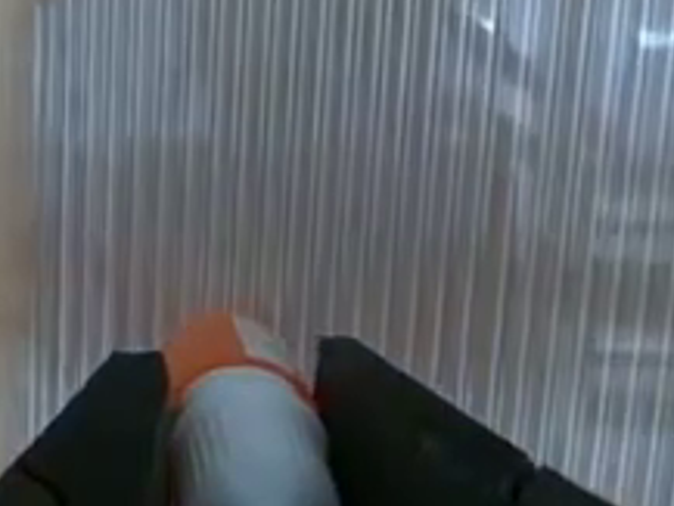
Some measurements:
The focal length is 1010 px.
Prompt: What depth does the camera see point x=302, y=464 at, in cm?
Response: It's roughly 8.8 cm from the lens.

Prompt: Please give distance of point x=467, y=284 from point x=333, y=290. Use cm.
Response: Roughly 1.7 cm.

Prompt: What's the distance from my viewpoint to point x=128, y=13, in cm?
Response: Depth: 12.3 cm.

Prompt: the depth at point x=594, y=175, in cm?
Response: Roughly 13.0 cm from the viewpoint.

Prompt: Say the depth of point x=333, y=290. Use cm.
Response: The camera is 13.1 cm from point x=333, y=290.

